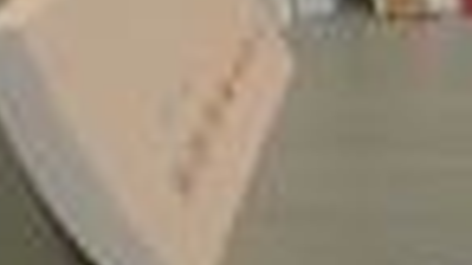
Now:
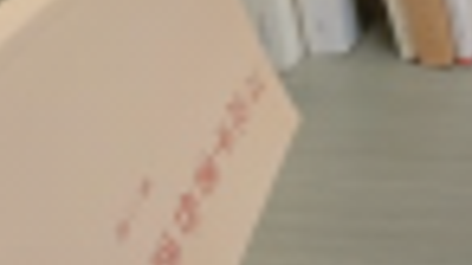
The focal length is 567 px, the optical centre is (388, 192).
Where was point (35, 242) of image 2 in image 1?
[109, 108]
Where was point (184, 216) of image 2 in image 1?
[209, 119]
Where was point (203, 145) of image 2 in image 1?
[222, 70]
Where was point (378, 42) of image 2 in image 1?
[357, 5]
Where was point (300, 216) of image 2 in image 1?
[301, 131]
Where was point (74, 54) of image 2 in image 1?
out of view
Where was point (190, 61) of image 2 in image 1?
[211, 5]
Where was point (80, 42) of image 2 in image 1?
out of view
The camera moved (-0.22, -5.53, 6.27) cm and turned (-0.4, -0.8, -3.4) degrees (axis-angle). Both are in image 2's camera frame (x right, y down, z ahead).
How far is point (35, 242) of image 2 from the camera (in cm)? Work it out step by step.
Same point in image 1: (109, 108)
Lens distortion: too large to triangulate
Depth ≈ 14.0 cm
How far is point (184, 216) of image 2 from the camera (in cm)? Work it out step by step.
Same point in image 1: (209, 119)
Lens distortion: too large to triangulate
Depth ≈ 22.2 cm
